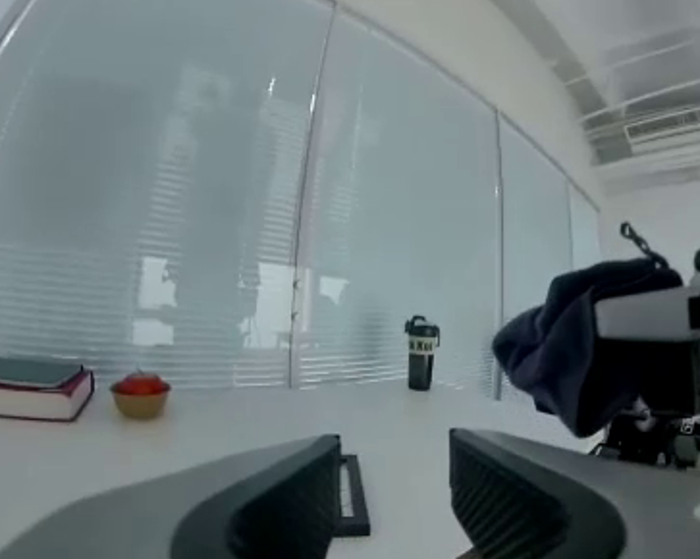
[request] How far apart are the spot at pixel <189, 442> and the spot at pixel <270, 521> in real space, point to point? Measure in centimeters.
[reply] About 46.7 cm.
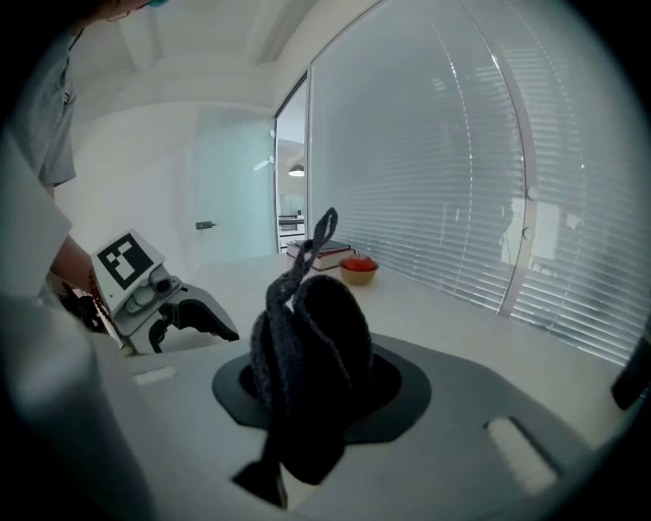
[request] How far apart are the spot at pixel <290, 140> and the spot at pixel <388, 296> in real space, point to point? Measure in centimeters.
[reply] About 223.8 cm.
